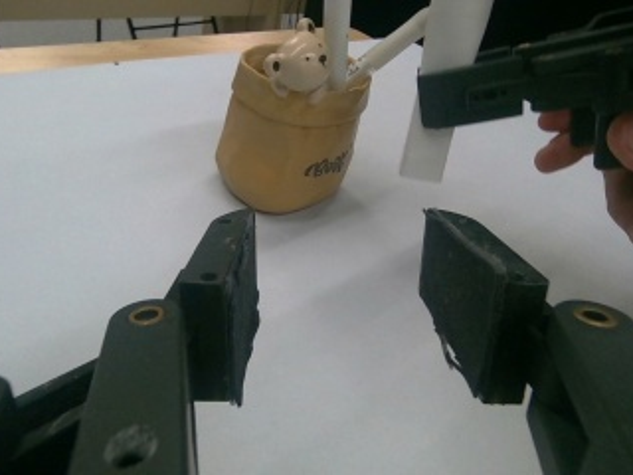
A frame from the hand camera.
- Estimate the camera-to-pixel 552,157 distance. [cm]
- Around 22.4 cm
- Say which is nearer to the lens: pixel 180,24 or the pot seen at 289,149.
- The pot seen at 289,149
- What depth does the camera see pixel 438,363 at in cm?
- Around 20.6 cm
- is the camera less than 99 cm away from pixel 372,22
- No
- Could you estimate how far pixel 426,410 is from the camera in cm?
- Around 18.6 cm
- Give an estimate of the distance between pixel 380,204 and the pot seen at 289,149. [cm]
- Around 9.0 cm
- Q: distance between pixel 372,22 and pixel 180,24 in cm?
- Around 133.7 cm
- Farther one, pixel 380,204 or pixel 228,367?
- Pixel 380,204
